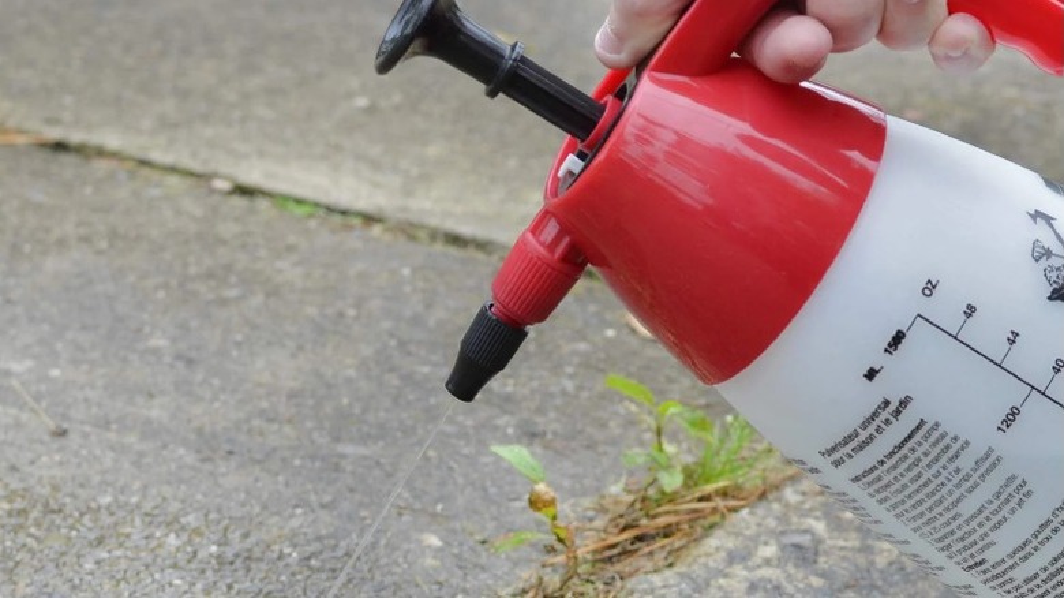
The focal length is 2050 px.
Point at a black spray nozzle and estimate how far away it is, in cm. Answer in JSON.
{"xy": [483, 354], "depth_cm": 71.0}
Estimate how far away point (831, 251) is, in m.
0.648
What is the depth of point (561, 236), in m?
0.688
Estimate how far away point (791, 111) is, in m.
0.661
